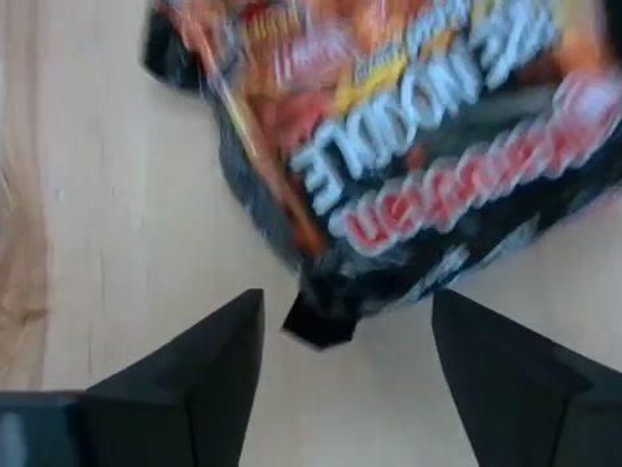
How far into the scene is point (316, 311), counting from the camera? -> Approximately 105 mm
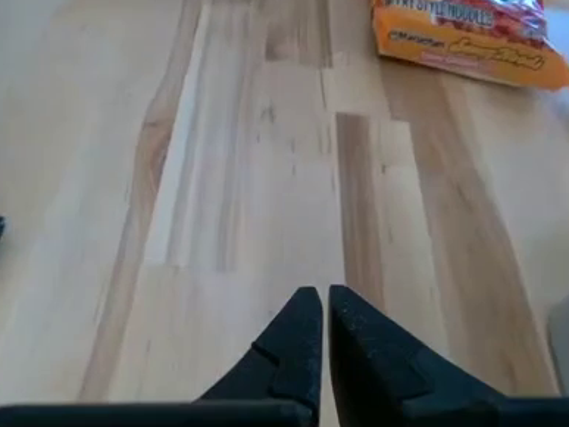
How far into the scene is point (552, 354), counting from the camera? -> Approximately 205 mm
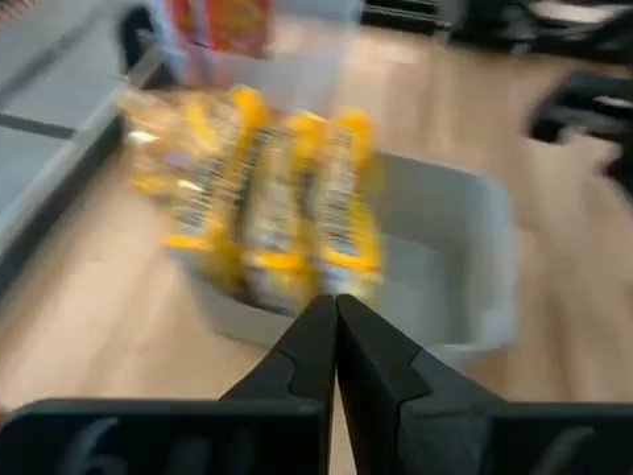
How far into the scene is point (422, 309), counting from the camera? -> Approximately 322 mm
